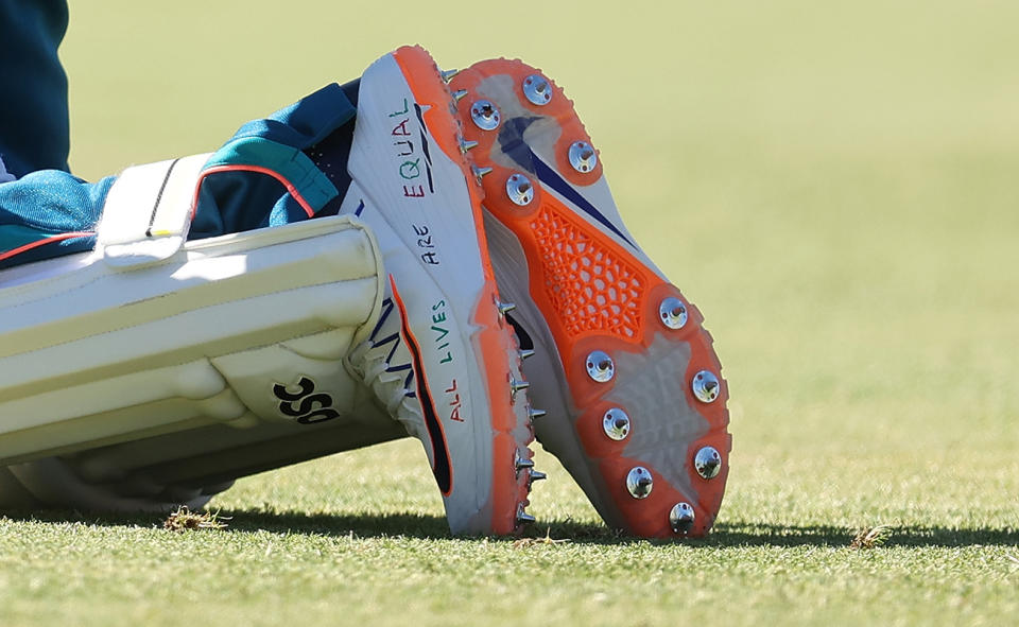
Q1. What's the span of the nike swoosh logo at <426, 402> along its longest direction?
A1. Somewhere around 0.4 ft.

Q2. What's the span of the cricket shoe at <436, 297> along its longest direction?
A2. Somewhere around 1.0 ft.

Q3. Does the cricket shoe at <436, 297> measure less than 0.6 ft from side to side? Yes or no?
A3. yes

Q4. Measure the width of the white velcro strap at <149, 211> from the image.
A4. 0.2 ft

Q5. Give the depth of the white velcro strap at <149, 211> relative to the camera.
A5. 4.5 ft or so.

